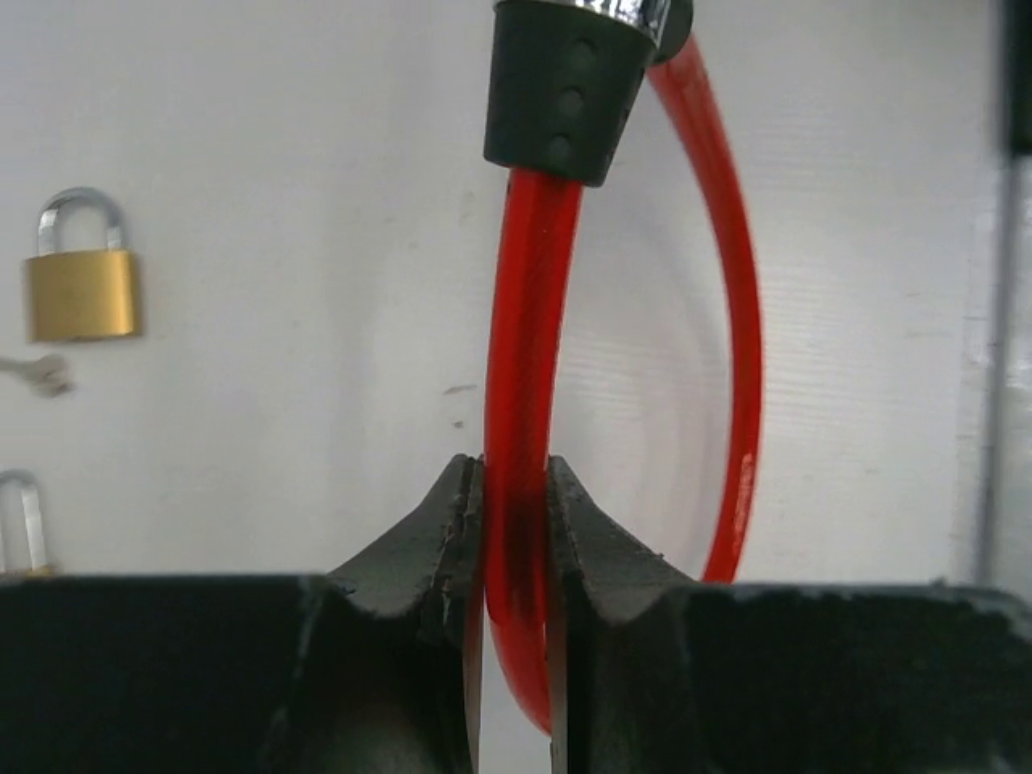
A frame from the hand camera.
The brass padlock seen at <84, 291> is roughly 47mm across.
